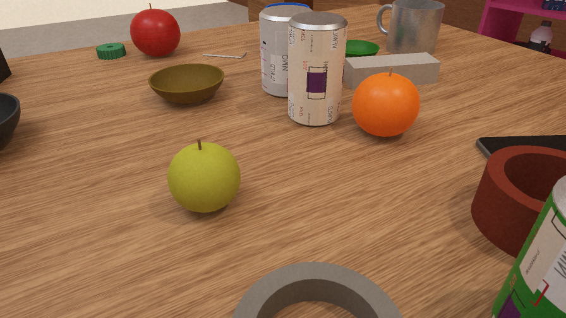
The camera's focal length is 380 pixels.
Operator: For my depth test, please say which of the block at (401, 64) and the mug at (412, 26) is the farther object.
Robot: The mug
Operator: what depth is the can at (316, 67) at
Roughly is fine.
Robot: 412 millimeters
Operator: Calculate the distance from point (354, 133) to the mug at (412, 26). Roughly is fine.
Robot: 299 millimeters
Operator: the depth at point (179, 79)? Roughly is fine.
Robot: 555 millimeters
